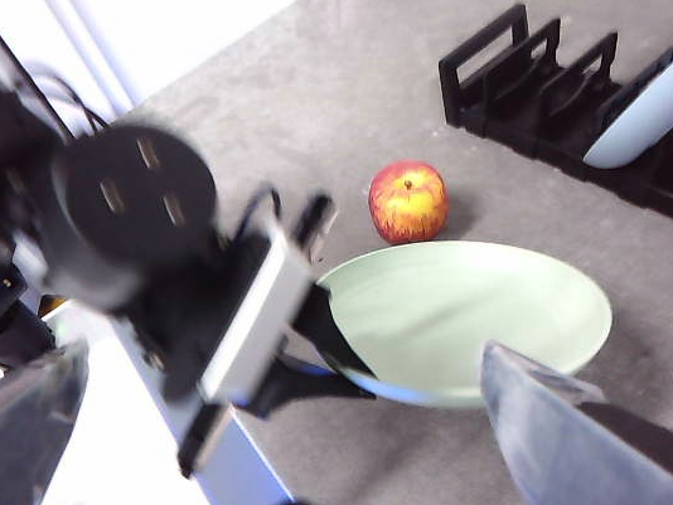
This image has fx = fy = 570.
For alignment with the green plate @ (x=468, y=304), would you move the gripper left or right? right
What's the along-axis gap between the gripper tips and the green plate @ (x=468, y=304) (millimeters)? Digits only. 225
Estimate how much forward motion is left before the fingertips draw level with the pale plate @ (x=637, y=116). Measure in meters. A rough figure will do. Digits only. 0.28
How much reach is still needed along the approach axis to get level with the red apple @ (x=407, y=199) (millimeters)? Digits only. 354
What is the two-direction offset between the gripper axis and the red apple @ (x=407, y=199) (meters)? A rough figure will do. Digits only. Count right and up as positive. 0.10, -0.07
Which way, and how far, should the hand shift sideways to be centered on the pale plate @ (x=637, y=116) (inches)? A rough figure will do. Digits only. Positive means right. 9
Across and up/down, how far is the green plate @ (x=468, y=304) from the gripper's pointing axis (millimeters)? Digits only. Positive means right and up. 122, -101
